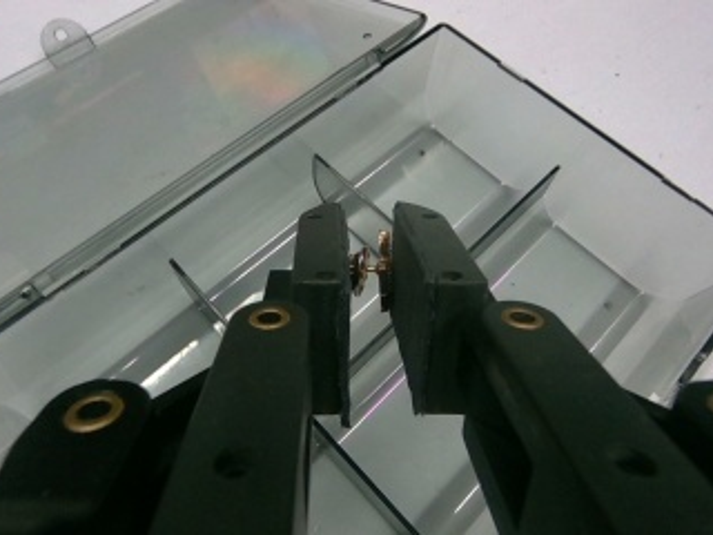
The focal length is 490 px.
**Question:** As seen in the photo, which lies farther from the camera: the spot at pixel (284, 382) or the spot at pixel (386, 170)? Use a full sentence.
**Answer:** When the spot at pixel (284, 382) and the spot at pixel (386, 170) are compared by camera distance, the farther is the spot at pixel (386, 170).

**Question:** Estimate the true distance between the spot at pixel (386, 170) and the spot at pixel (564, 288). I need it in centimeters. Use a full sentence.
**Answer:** The actual distance between the spot at pixel (386, 170) and the spot at pixel (564, 288) is close to 8.0 cm.

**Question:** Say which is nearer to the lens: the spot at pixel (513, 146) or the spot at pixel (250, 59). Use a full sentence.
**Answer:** In the depth comparison of the spot at pixel (513, 146) and the spot at pixel (250, 59), the closer one is the spot at pixel (513, 146).

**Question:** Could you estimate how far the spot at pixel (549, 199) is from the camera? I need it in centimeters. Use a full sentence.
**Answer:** The camera depth at the spot at pixel (549, 199) is 18.3 cm.

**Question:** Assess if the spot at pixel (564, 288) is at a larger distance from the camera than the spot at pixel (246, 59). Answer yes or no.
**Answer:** No

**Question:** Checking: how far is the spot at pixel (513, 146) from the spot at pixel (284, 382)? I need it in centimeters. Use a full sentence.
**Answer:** The 3D distance between the spot at pixel (513, 146) and the spot at pixel (284, 382) comes to 14.8 cm.

